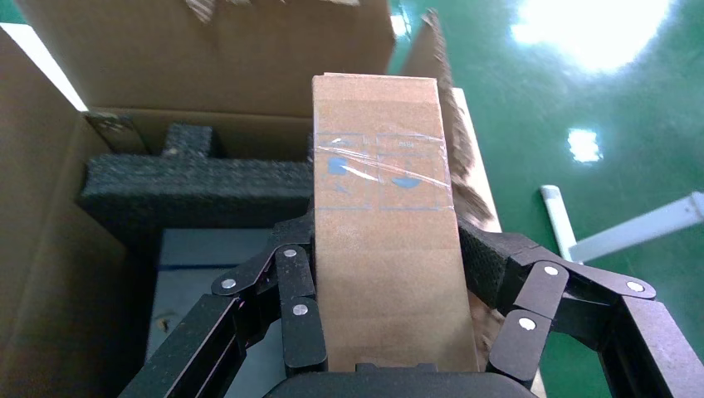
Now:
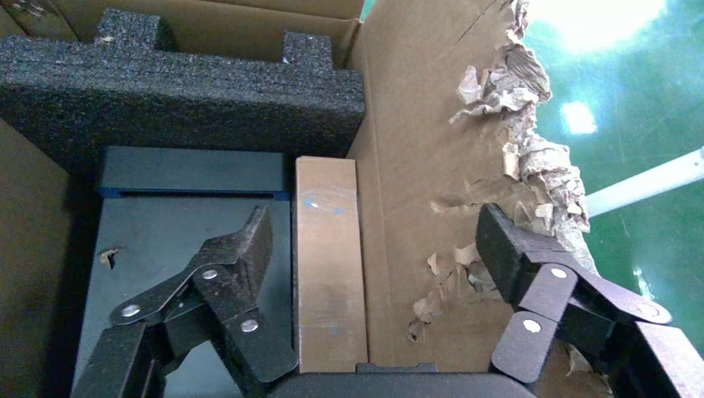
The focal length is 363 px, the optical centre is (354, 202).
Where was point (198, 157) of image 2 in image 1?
[236, 235]
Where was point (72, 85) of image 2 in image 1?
[147, 191]
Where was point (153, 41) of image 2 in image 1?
[206, 150]
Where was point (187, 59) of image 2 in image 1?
[233, 163]
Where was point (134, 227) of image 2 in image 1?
[184, 296]
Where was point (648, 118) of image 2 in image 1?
[645, 157]
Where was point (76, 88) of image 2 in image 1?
[150, 193]
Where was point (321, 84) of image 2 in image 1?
hidden
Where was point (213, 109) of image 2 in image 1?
[253, 202]
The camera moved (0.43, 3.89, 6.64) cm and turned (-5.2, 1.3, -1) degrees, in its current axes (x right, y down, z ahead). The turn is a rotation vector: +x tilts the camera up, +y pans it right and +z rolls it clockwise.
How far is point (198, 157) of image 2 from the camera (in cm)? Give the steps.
Same point in image 1: (236, 235)
Lens distortion: small
With the camera's turn undone = (236, 235) rotated by (5.2, -1.3, 1) degrees = (227, 200)
Parallax in y = 200 - 157 = 43 px
Pixels from centre = 200 - 202 = -2 px
Depth = (focal length × move down - pixels from centre × move ahead) / parallax = (363 × 3.89 - (-2) × 6.64) / 43 = (1412.07 - (-13.28)) / 43 = 1425.35 / 43 = 33.1 cm
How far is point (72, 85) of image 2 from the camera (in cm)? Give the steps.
Same point in image 1: (147, 191)
Lens distortion: small
With the camera's turn undone = (147, 191) rotated by (5.2, -1.3, 1) degrees = (135, 154)
Parallax in y = 154 - 85 = 69 px
Pixels from centre = 154 - 202 = -48 px
Depth = (focal length × move down - pixels from centre × move ahead) / parallax = (363 × 3.89 - (-48) × 6.64) / 69 = (1412.07 - (-318.72)) / 69 = 1730.79 / 69 = 25.1 cm
